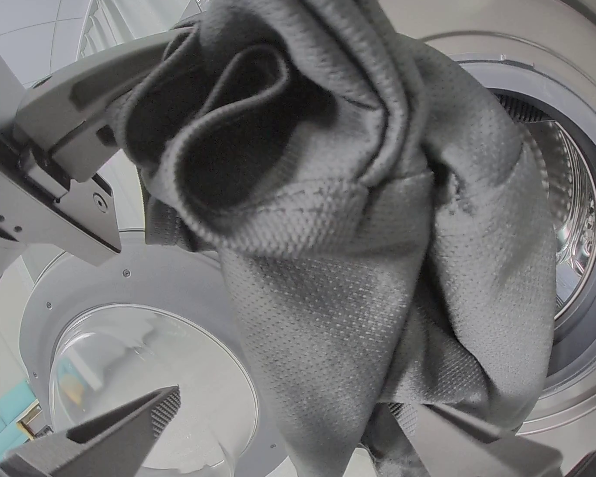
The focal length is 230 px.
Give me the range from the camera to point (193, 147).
Its depth is about 3.9 cm.

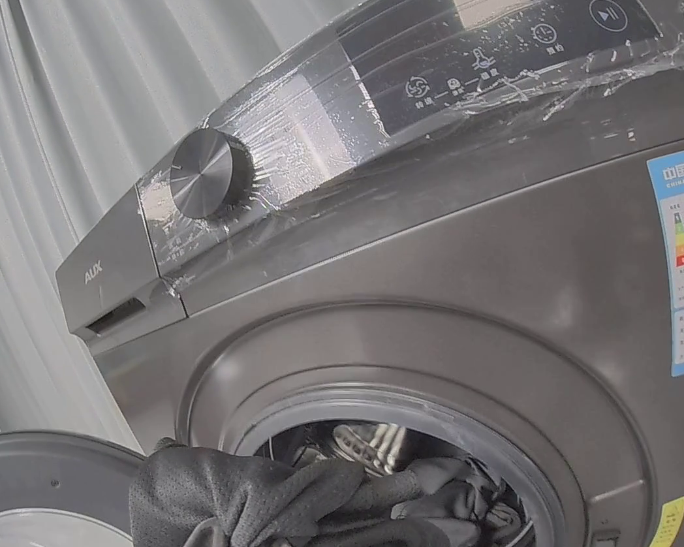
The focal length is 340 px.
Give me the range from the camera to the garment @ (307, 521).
Its depth is about 7.3 cm.

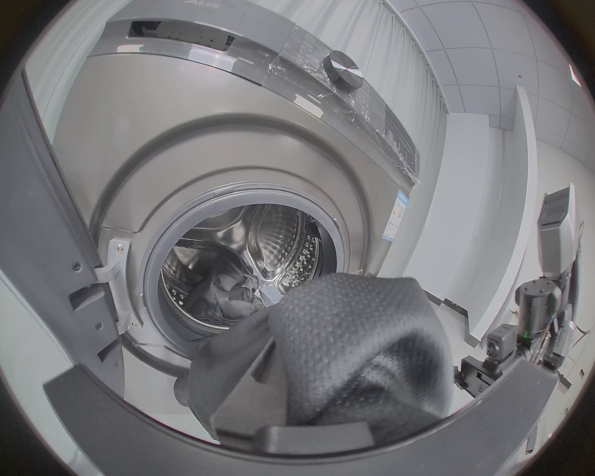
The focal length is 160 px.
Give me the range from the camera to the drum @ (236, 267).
Its depth is about 49.3 cm.

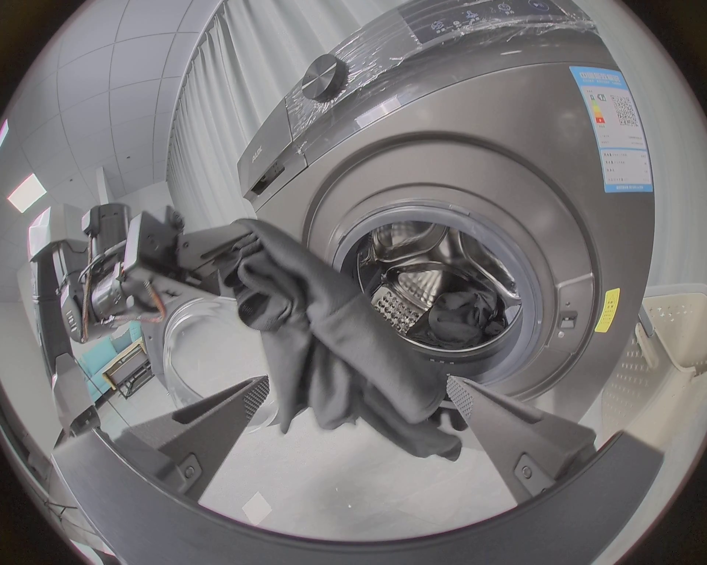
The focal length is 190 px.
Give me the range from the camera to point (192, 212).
Its depth is about 229.4 cm.

